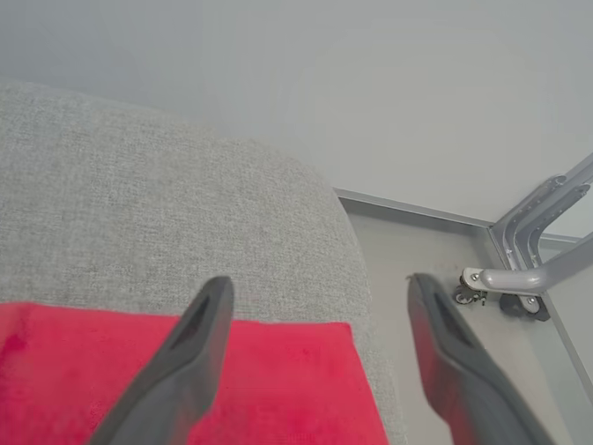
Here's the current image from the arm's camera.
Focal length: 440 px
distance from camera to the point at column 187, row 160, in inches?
Approximately 11.1 in
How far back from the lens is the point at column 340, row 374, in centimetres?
Approximately 19.8 cm
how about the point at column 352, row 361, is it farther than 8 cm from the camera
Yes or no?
Yes
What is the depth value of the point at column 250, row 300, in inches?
Approximately 9.0 in
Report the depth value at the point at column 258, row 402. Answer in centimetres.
Approximately 17.3 cm
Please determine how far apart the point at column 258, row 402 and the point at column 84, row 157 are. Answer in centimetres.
Approximately 16.7 cm
